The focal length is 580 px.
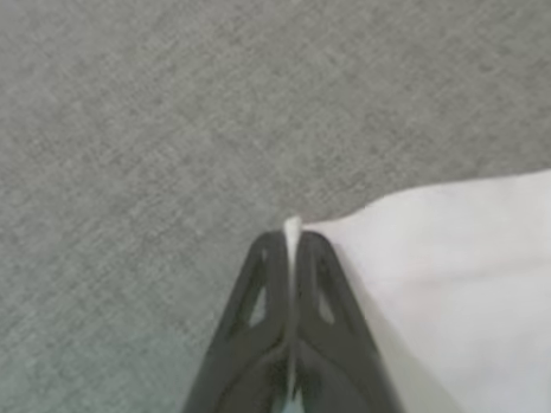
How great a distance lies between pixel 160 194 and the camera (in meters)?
0.109

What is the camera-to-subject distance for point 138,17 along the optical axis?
0.395ft

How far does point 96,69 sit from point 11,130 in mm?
21

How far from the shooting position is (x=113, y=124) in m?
0.115

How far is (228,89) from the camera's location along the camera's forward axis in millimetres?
115

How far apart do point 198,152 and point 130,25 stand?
3.2cm

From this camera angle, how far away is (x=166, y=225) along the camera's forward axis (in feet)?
0.352

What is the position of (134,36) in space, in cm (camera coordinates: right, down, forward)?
(-2.9, -3.5, 11.9)

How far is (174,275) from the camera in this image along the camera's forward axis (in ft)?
0.342

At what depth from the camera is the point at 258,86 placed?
4.50 inches

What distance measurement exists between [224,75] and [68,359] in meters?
0.061

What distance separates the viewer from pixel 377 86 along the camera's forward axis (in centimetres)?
11.3

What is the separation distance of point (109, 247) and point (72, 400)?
1.07 inches

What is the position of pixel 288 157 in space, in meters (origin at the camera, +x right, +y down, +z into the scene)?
(0.003, -0.009, 0.110)

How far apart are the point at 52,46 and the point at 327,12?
58 mm

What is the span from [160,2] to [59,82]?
2.7 centimetres

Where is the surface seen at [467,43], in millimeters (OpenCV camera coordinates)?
(39, -33, 114)

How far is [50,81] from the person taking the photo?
0.389 ft
